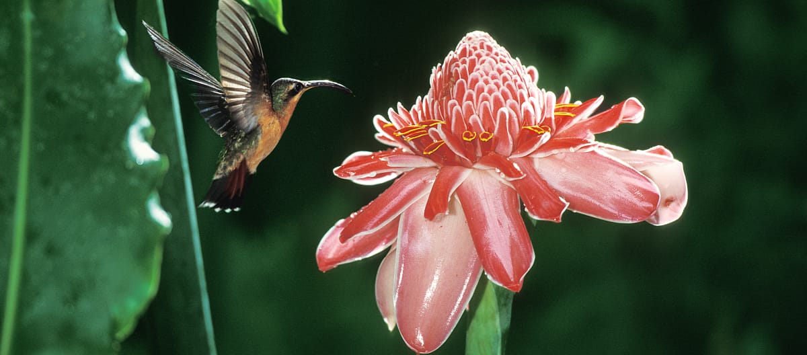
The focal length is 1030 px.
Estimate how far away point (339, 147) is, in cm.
62.3
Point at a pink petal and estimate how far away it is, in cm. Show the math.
Location: (600, 185)
Edges: (535, 161), (656, 205)
Span in pixels = √((656 - 535)² + (205 - 161)²) = 129 px
Actual span ≈ 6.2 cm
Depth = focal length × actual span / span in pixels = 1030 × 6.2 / 129 = 49.5 cm
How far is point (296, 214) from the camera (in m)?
0.627
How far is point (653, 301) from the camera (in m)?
0.667
